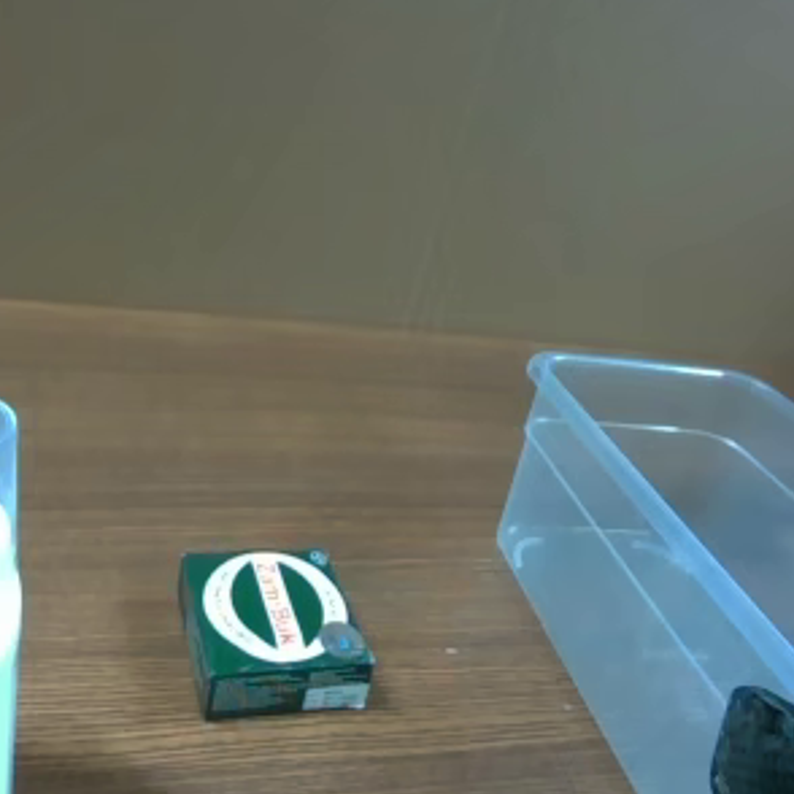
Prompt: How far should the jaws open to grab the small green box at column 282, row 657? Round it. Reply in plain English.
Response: About 6 centimeters.

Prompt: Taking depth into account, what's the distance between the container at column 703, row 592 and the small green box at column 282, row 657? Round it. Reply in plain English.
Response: 14 centimeters

